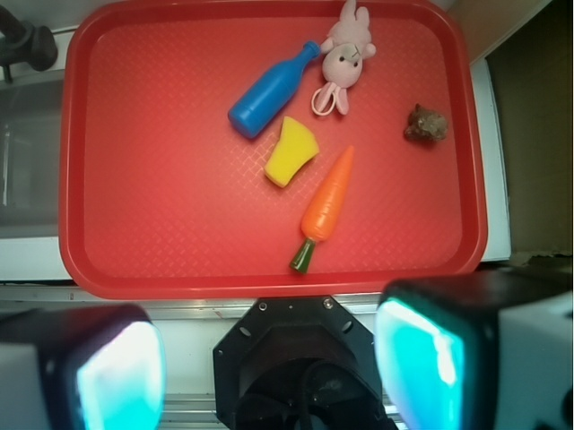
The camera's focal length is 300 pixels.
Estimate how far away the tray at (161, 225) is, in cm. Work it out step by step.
True size ≈ 40.8 cm
Edge pixels: (61, 149), (479, 149)
Size in the image = 479 − 61 = 418 px
Depth = focal length × true size / size in the image = 300 × 40.8 / 418 = 29.3 cm
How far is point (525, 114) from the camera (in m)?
0.275
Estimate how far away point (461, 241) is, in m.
0.288
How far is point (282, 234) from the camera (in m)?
0.285
